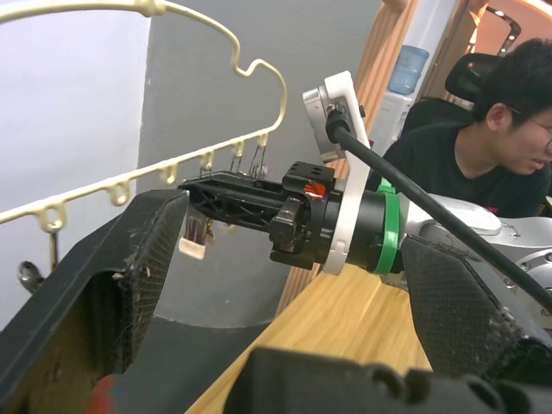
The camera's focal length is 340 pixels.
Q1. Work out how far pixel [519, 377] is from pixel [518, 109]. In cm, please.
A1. 84.8

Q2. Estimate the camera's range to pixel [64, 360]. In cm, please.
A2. 6.1

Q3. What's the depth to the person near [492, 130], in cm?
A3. 78.3

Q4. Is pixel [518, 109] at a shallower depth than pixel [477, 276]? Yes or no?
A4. No

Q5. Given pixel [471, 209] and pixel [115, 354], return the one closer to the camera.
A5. pixel [115, 354]

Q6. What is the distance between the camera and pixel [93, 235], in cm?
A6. 7.0

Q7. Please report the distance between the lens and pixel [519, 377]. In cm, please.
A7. 6.4

